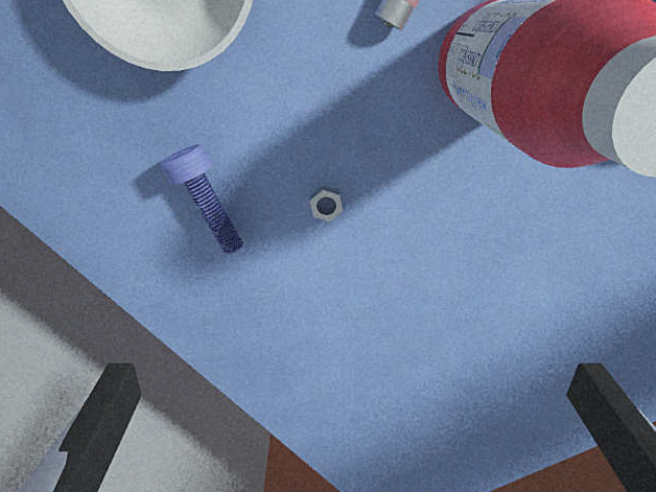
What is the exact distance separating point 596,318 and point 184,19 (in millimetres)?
289

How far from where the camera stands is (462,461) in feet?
1.127

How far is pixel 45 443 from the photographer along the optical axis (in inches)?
14.29

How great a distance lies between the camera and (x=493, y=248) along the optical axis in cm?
25.5

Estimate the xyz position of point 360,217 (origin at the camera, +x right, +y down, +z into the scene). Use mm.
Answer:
(18, -16, 245)

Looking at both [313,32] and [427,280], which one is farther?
[427,280]

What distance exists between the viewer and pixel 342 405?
314 millimetres

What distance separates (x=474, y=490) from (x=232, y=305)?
0.850ft

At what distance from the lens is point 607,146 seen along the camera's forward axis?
10.4 centimetres

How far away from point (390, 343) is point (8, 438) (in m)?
0.306

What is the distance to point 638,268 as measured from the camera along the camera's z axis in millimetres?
263

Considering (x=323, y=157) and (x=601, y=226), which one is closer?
(x=323, y=157)

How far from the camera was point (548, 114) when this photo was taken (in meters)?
0.121

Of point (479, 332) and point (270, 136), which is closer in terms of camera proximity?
point (270, 136)

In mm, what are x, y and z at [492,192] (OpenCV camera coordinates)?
(90, -29, 239)

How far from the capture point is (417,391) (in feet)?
1.010

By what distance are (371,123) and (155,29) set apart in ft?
0.351

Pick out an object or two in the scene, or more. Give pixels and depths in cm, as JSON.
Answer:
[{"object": "bolt", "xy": [204, 195], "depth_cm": 22.2}, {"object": "nut", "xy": [326, 212], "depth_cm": 23.8}, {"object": "bottle", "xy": [564, 76], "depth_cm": 11.4}]
